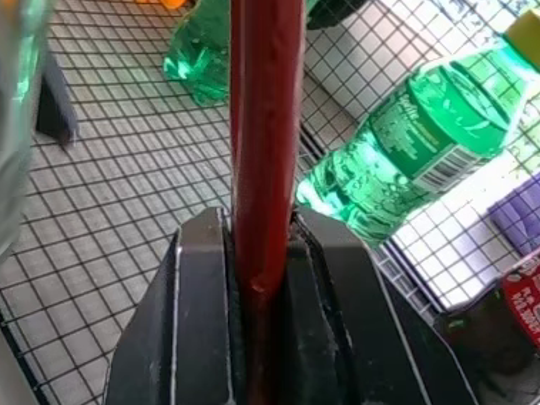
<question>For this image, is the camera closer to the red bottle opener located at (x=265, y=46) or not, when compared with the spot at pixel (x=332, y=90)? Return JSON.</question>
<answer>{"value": true}</answer>
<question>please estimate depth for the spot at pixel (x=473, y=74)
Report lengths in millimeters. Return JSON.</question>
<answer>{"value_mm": 289}</answer>
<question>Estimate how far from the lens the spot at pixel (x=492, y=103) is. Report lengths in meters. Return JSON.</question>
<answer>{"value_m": 0.286}</answer>
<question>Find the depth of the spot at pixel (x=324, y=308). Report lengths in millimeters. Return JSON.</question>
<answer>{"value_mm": 71}</answer>
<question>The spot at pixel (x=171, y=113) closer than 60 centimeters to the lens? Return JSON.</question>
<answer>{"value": true}</answer>
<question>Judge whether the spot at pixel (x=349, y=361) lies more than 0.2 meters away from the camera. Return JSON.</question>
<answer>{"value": false}</answer>
